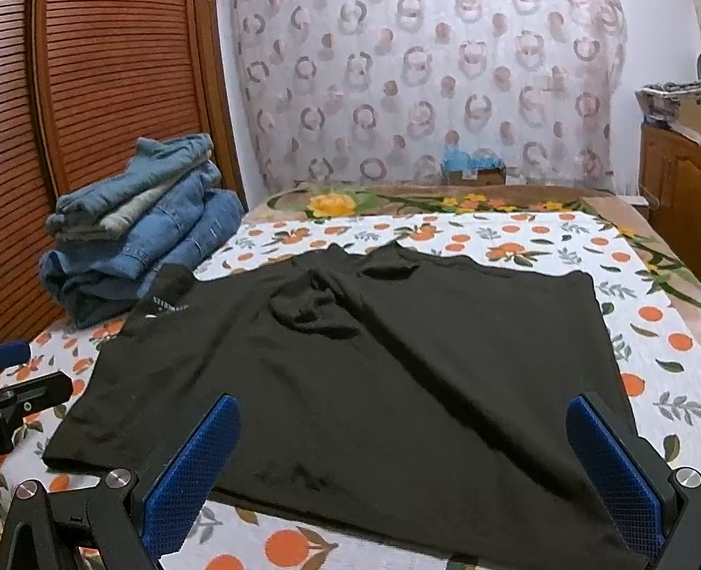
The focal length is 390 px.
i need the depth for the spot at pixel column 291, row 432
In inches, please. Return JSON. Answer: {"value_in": 8.1}
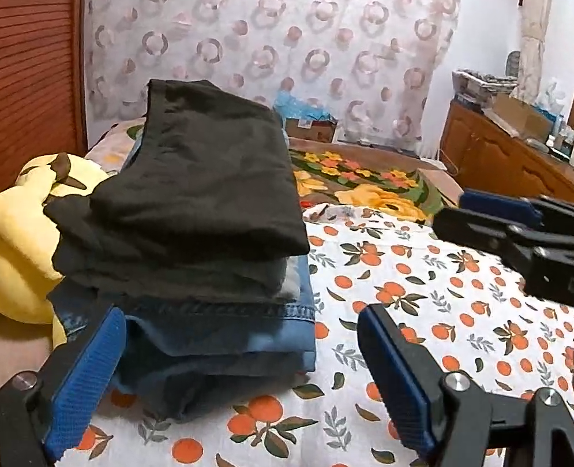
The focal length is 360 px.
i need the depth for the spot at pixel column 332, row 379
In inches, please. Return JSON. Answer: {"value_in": 10.9}
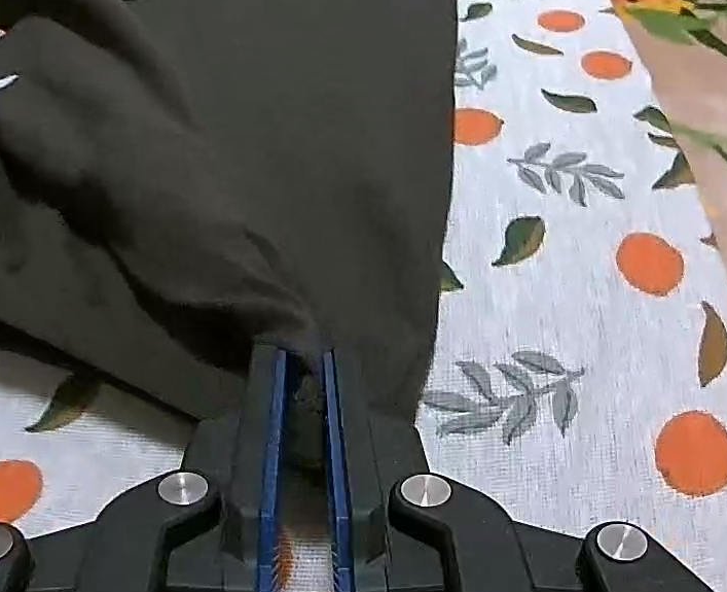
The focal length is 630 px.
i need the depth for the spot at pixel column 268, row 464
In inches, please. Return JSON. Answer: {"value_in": 3.5}
